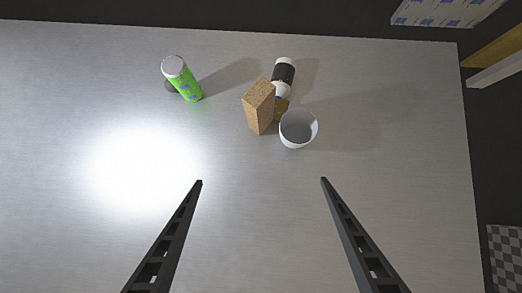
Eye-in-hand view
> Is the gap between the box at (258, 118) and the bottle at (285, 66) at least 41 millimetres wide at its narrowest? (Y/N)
N
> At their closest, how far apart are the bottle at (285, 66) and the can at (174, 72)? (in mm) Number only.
177
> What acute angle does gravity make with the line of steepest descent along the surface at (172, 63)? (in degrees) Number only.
90
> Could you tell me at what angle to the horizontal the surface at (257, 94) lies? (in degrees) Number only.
0
